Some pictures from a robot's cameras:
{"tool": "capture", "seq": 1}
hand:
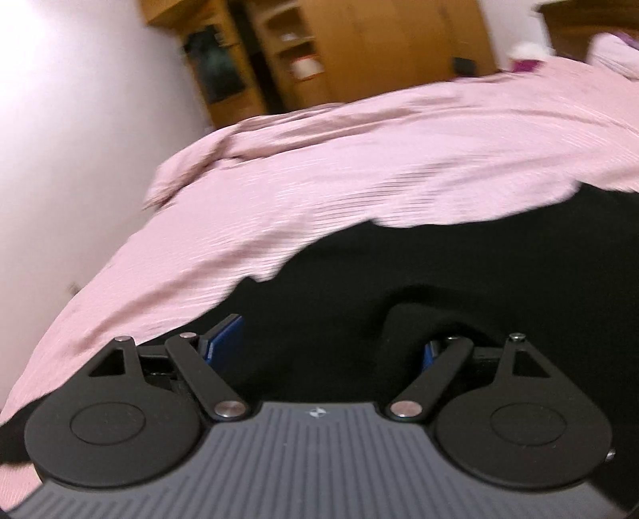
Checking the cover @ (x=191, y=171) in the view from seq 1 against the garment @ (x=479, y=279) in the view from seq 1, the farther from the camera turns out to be the cover.
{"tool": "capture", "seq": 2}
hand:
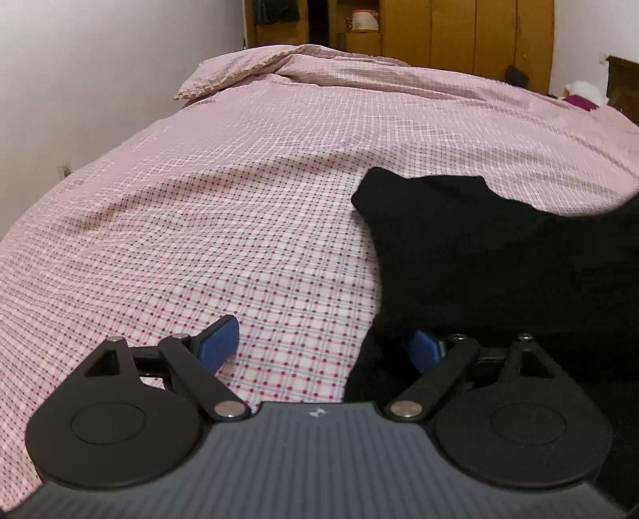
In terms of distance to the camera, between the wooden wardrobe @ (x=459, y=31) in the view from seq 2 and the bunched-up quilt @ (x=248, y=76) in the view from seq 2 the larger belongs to the wooden wardrobe.
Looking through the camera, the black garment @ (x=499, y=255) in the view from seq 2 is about 0.173 meters away.
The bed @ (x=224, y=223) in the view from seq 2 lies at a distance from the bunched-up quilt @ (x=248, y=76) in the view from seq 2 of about 0.782 meters.
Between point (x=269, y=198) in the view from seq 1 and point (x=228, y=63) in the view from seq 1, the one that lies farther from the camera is point (x=228, y=63) in the view from seq 1.
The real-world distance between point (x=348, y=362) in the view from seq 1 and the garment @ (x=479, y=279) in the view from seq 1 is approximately 0.112 meters.
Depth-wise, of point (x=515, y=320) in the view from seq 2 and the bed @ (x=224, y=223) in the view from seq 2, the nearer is point (x=515, y=320) in the view from seq 2.
